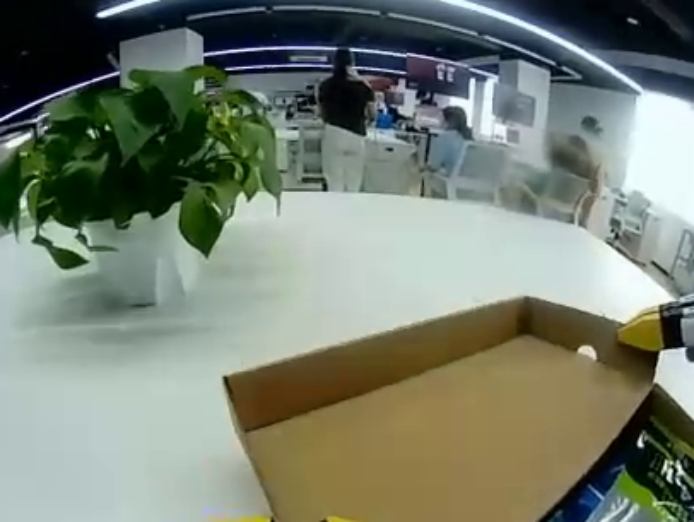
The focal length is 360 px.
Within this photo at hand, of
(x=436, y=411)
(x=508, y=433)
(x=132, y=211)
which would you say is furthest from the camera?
(x=132, y=211)

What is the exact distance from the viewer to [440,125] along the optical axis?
281.6 centimetres

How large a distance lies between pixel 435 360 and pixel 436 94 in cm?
310.3

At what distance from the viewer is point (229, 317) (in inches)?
15.57

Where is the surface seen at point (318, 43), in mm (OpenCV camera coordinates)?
(-314, -3631, 5151)

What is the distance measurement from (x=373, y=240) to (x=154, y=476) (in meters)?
0.520

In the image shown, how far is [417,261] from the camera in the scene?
1.901 ft

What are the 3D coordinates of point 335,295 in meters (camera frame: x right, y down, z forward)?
(-0.014, 0.043, 0.455)

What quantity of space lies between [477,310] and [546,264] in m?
0.472

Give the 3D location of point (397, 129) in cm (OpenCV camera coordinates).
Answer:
(73.1, -187.3, 481.3)

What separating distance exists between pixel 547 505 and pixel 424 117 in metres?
3.236

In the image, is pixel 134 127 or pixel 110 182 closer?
pixel 134 127

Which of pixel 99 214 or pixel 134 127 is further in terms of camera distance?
pixel 99 214

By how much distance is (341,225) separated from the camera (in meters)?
0.715

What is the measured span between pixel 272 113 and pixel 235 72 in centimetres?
127.1

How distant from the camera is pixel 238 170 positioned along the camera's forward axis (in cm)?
40.9

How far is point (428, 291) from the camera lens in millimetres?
484

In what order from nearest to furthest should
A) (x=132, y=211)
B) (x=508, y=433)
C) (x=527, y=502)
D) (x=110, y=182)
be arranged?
1. (x=527, y=502)
2. (x=508, y=433)
3. (x=110, y=182)
4. (x=132, y=211)

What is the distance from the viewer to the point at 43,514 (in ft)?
0.462

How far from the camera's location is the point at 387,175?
2.903 m

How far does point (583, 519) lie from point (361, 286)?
38.1 centimetres

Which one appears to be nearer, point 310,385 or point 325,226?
point 310,385

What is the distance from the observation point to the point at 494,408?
0.689 feet
